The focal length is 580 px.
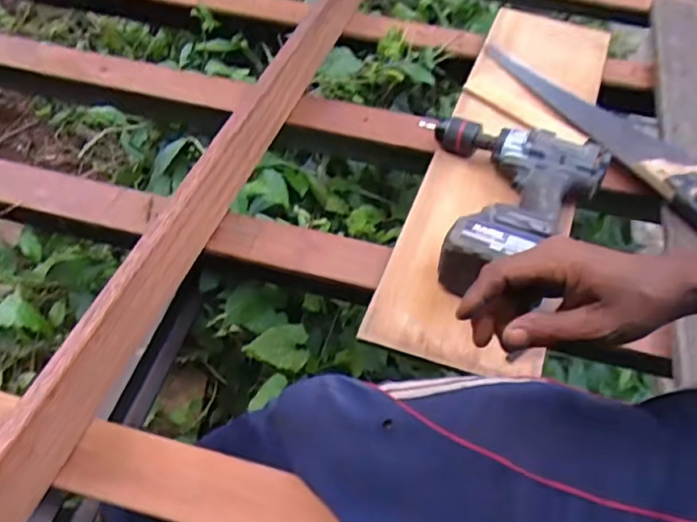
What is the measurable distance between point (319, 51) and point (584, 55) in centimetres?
46.0

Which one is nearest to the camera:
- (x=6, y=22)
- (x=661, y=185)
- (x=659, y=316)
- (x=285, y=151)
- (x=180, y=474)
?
(x=659, y=316)

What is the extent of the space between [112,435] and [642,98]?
0.862 meters

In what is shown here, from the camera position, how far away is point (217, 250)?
0.679 m

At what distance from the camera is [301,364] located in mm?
755

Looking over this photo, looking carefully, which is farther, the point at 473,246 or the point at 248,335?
the point at 248,335

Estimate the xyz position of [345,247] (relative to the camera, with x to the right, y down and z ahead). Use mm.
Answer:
(-3, -16, 681)

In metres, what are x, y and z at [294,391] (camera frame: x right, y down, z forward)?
(-0.053, 0.127, 0.559)

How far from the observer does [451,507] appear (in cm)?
43.8

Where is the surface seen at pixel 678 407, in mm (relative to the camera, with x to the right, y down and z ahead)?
(254, 113, 444)

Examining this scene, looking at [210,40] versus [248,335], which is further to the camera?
[210,40]

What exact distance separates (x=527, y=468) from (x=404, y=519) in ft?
0.338

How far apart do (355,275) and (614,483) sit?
0.344 metres

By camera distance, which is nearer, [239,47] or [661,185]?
[661,185]

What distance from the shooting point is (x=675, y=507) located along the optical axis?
387mm

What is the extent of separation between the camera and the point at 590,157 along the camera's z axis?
692 millimetres

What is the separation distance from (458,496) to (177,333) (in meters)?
0.463

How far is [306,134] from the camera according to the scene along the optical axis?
33.24 inches

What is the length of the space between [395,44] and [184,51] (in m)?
0.383

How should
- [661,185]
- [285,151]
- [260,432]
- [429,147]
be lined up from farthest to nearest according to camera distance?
[285,151], [429,147], [661,185], [260,432]

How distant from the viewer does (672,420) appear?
43.6 centimetres

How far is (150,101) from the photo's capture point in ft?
2.851

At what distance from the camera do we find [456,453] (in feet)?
1.478
